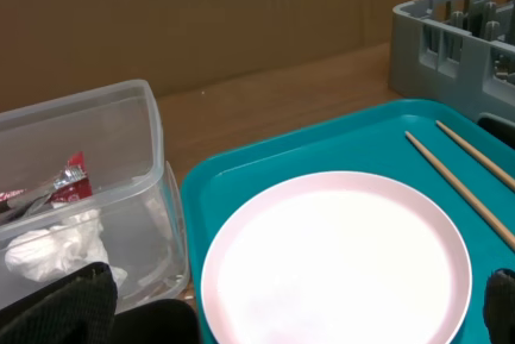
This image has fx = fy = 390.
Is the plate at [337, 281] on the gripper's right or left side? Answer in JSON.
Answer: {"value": "right"}
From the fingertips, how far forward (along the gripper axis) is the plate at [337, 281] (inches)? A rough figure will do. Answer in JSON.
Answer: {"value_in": 5}
